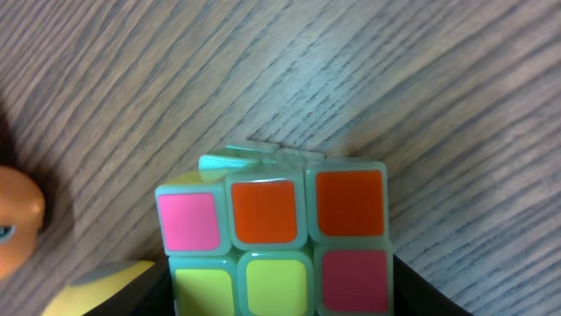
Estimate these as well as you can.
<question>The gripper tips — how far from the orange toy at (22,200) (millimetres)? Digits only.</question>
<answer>126</answer>
